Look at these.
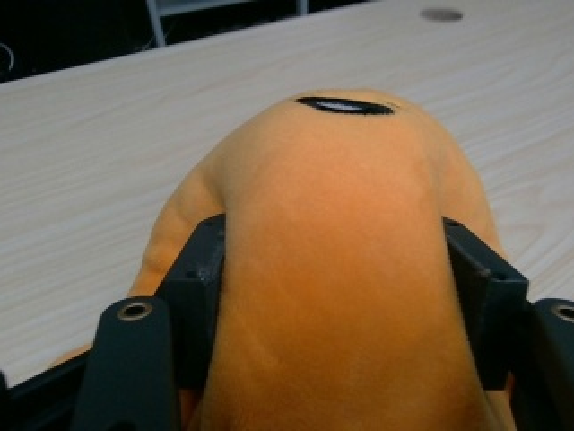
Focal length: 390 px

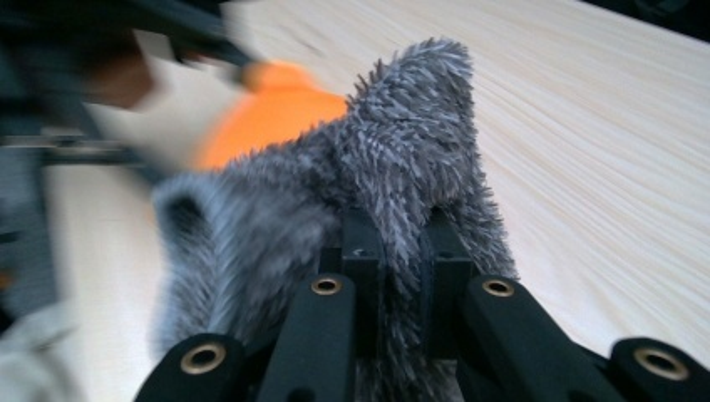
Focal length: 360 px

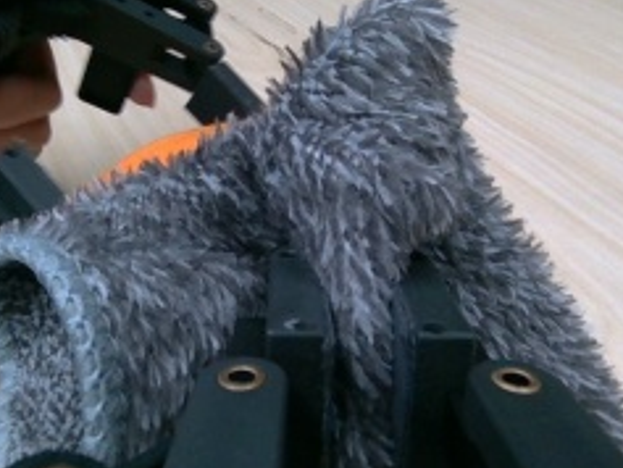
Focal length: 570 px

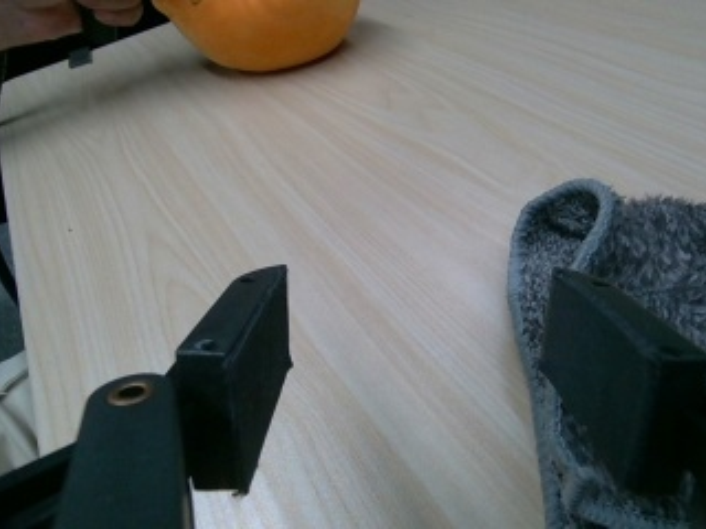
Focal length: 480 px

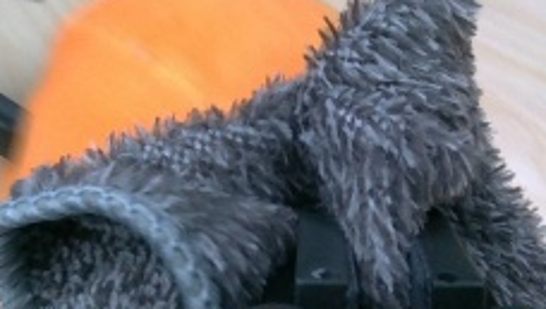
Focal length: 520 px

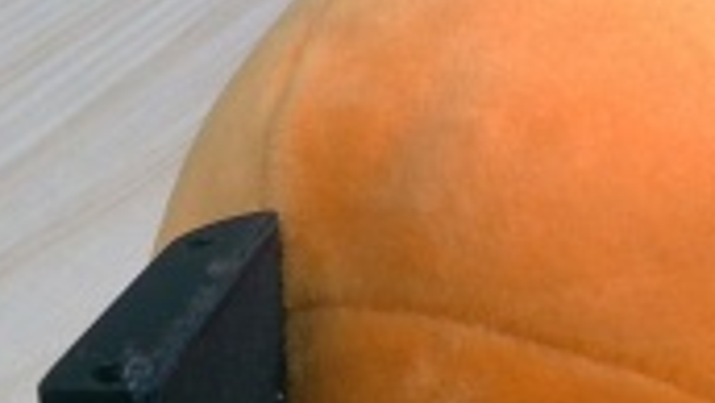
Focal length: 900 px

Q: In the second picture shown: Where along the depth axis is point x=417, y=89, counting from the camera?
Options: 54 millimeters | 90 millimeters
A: 90 millimeters
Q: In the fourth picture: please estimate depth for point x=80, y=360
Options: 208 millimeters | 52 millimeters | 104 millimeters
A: 208 millimeters
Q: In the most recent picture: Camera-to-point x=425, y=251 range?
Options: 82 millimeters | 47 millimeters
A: 82 millimeters
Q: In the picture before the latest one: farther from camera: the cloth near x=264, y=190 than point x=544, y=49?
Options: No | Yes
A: No
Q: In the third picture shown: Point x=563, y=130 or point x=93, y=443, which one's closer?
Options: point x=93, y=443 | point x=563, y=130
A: point x=93, y=443
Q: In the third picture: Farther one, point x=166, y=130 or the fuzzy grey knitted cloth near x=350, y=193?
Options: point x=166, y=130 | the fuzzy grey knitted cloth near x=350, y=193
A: point x=166, y=130
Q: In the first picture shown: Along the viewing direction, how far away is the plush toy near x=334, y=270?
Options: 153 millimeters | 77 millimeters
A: 77 millimeters
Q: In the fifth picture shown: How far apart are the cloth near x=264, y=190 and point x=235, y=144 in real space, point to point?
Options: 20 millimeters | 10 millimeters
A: 10 millimeters
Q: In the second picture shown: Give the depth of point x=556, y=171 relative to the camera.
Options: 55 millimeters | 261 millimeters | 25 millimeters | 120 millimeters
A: 261 millimeters
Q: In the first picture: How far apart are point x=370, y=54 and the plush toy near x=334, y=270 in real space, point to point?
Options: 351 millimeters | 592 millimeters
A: 351 millimeters
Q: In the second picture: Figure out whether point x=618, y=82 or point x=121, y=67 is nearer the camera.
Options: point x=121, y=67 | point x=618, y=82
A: point x=121, y=67
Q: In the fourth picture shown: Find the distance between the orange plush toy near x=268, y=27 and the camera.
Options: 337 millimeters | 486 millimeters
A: 337 millimeters
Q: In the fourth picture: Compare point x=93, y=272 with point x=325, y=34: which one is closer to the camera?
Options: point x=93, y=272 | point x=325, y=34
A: point x=93, y=272
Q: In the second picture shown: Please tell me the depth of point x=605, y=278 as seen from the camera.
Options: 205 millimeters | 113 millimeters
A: 205 millimeters
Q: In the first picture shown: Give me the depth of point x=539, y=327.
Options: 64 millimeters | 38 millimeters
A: 64 millimeters
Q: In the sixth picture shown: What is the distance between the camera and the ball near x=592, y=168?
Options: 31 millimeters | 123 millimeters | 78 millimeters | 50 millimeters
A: 78 millimeters
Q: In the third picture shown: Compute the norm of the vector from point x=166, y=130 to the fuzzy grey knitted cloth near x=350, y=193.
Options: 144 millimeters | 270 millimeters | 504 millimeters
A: 270 millimeters
